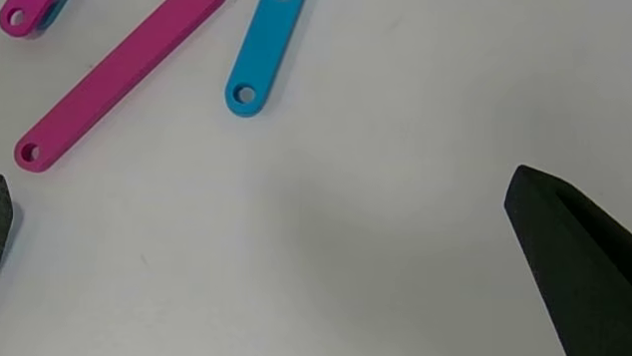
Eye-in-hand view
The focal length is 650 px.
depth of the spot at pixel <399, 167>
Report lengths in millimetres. 282 mm
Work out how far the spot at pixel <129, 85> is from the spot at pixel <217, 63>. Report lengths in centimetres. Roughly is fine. 4 cm
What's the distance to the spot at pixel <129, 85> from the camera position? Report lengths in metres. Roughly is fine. 0.29 m
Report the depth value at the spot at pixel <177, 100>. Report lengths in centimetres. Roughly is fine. 29 cm
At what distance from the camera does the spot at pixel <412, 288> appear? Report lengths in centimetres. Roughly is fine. 27 cm
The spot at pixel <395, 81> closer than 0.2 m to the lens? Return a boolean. false
